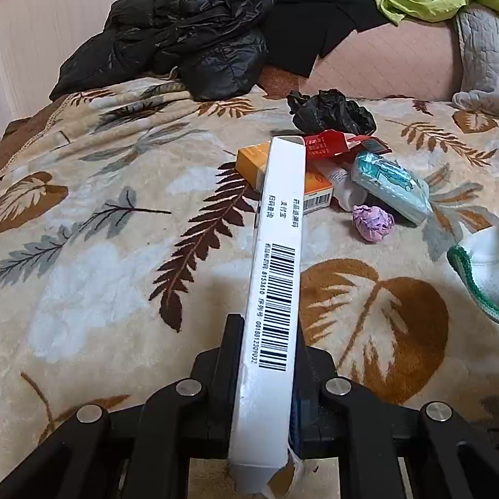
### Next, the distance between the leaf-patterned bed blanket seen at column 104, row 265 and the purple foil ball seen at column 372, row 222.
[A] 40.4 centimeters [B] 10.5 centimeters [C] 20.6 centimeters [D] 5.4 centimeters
C

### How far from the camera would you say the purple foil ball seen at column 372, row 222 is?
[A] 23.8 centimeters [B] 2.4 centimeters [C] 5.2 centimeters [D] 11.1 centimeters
A

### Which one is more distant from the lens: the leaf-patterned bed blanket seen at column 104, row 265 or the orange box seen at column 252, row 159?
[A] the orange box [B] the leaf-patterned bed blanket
A

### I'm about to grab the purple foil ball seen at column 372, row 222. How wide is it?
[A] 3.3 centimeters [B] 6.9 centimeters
A

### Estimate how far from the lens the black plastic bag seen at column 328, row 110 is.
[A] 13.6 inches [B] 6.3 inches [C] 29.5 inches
A

